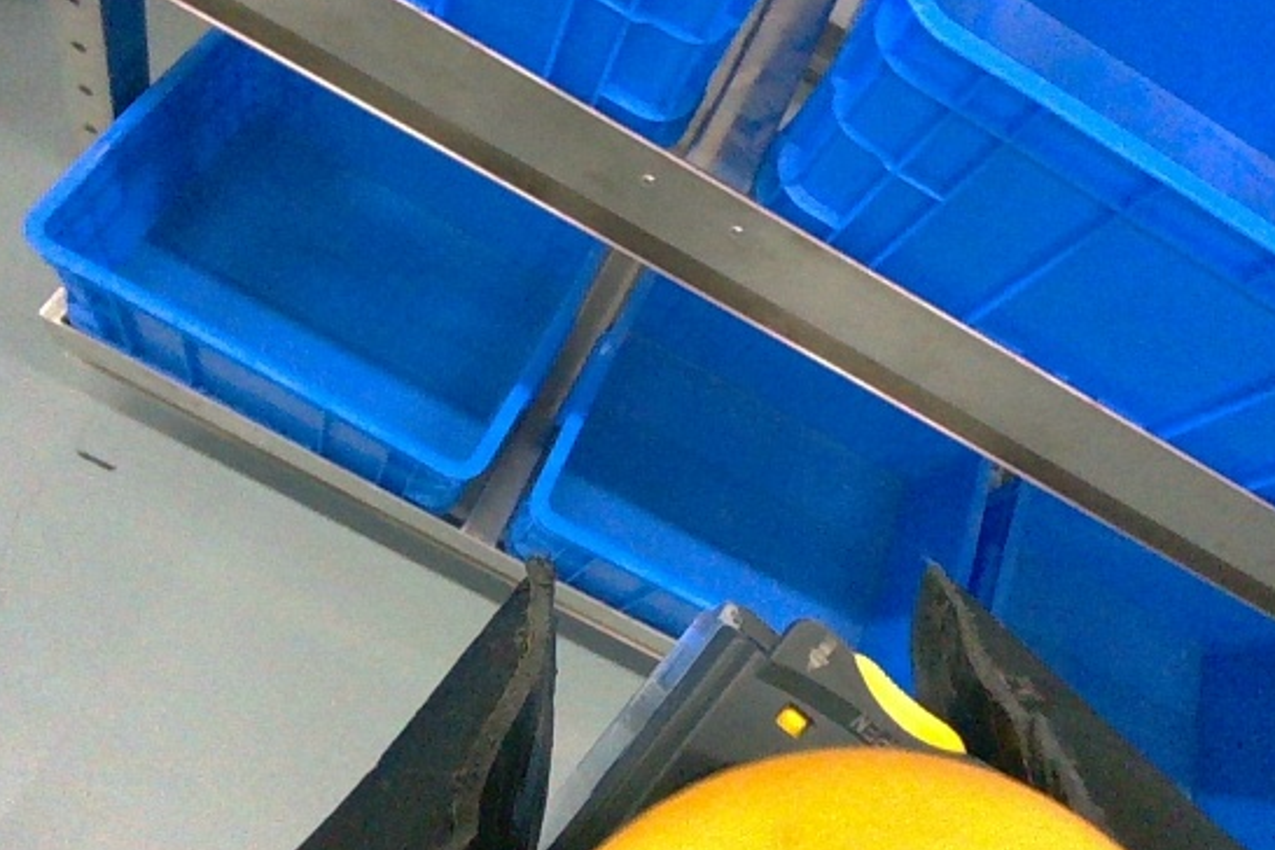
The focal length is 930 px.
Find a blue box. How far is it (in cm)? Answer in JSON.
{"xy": [197, 211], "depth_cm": 95.0}
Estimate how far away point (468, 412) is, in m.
0.968
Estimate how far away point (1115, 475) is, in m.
0.575
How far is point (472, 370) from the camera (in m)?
0.986
